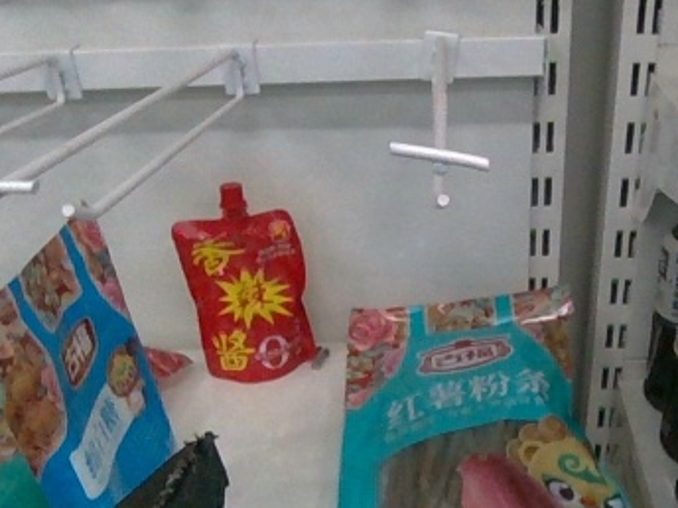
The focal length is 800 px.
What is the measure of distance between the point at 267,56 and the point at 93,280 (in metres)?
0.220

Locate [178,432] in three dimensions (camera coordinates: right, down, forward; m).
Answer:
(-0.126, 0.143, 0.654)

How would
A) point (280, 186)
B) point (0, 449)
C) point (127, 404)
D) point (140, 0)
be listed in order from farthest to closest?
point (280, 186) → point (140, 0) → point (0, 449) → point (127, 404)

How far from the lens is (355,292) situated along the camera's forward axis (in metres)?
0.723

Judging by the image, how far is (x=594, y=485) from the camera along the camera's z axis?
49.1cm

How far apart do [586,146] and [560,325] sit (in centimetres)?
15.7

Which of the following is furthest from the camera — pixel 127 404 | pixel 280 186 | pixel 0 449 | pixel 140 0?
pixel 280 186

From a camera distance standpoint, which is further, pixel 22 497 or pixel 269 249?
pixel 269 249

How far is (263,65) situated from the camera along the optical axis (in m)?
0.609

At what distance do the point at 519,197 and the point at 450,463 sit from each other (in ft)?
0.848

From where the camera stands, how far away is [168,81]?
62.8 cm

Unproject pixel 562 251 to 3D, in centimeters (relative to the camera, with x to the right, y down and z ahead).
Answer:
(20.5, -0.3, 71.3)

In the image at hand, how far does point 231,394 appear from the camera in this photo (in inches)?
27.24

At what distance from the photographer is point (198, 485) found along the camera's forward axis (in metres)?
0.093

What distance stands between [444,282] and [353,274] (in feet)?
0.267

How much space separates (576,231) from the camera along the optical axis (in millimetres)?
703

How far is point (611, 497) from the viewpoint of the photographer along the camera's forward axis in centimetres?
49.0

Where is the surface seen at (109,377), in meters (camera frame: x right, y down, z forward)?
(-0.131, 0.072, 0.484)

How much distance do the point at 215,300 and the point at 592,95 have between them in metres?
0.356

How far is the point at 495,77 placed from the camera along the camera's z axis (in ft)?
2.061

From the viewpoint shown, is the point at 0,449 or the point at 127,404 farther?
the point at 0,449

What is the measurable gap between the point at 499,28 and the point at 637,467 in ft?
1.260
